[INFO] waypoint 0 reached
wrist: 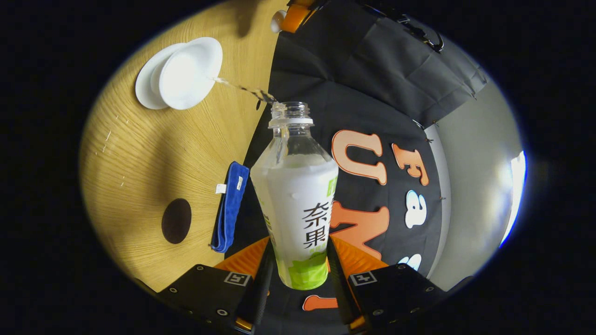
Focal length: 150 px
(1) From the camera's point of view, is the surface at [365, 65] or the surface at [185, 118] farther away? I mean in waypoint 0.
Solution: The surface at [365, 65]
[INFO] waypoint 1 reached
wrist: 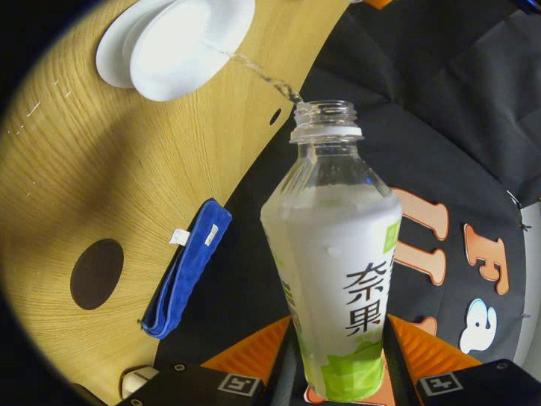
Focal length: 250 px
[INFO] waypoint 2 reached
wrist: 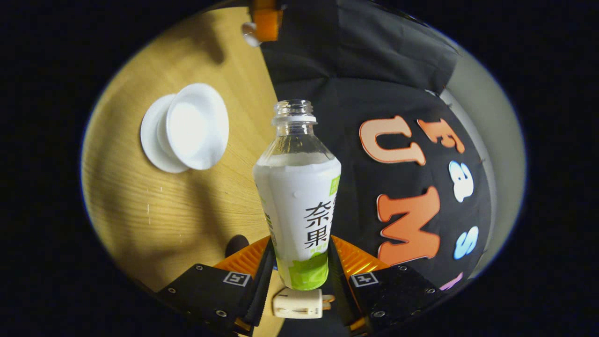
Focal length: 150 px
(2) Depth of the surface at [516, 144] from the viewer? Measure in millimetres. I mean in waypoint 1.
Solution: 610 mm
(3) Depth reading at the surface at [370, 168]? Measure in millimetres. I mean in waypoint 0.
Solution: 640 mm
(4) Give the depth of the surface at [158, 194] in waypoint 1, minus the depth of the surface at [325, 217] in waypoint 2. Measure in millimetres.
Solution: 204 mm
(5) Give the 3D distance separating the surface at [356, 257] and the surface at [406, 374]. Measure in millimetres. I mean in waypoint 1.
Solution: 61 mm
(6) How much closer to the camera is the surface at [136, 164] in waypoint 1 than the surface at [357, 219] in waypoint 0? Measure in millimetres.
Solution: 310 mm
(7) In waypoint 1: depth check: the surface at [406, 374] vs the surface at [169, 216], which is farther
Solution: The surface at [169, 216]
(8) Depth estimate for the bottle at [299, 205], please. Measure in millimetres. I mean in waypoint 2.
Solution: 79 mm
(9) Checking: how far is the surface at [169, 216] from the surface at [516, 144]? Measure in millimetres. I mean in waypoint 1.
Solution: 1298 mm
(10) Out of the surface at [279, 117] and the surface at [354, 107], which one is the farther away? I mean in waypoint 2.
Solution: The surface at [354, 107]
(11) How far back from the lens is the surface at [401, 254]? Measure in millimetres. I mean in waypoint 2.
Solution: 377 mm
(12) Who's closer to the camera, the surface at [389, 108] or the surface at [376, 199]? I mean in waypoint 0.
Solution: The surface at [376, 199]
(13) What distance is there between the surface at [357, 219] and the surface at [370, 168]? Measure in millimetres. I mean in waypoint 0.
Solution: 276 mm
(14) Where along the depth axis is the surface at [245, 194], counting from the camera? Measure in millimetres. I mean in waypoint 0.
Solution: 530 mm
